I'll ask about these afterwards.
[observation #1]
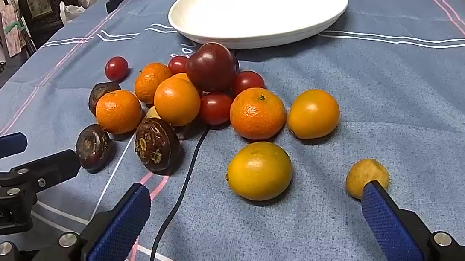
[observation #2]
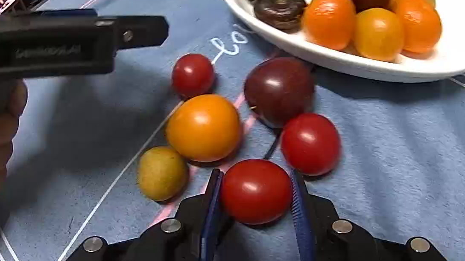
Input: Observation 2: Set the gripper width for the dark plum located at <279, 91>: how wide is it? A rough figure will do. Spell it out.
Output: Four centimetres
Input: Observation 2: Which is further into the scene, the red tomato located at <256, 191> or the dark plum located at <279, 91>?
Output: The dark plum
